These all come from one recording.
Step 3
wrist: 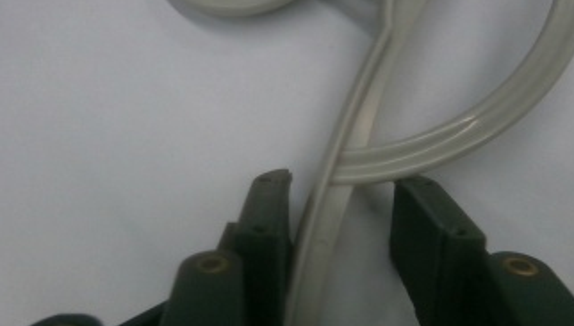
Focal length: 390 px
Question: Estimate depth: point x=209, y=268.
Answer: 0.06 m.

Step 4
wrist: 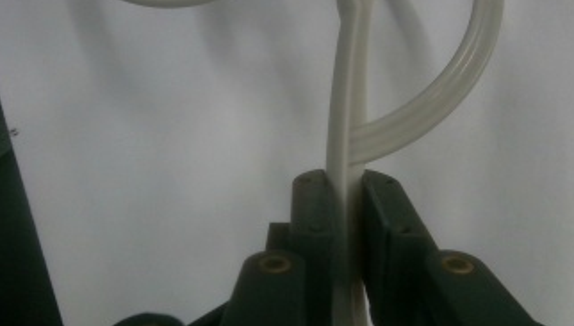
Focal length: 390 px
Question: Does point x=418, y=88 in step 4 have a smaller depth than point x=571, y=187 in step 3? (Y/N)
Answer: N.

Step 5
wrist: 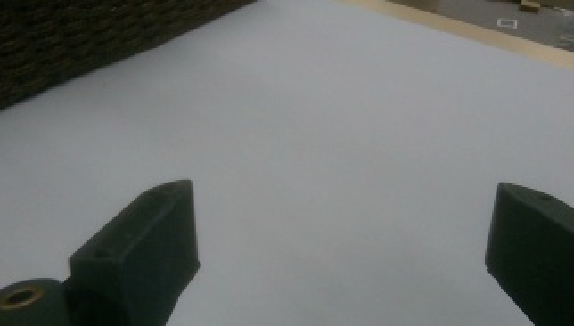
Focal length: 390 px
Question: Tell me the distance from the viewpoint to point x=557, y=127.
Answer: 0.31 m.

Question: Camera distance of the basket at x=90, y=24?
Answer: 0.37 m.

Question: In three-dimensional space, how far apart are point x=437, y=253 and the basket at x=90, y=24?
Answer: 0.36 m.

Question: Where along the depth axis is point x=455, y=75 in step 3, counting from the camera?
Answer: 0.12 m.

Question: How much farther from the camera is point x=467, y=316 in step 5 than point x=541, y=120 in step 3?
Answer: 0.08 m.

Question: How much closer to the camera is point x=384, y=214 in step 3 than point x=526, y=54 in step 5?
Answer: 0.33 m.

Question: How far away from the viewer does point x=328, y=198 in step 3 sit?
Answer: 0.09 m.

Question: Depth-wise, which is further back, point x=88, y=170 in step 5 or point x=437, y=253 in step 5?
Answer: Point x=88, y=170 in step 5.

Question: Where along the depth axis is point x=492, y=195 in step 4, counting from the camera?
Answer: 0.16 m.

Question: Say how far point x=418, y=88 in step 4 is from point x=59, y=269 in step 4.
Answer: 0.16 m.

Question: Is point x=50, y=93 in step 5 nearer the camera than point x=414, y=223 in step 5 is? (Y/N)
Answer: N.

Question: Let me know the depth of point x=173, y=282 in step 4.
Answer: 0.15 m.

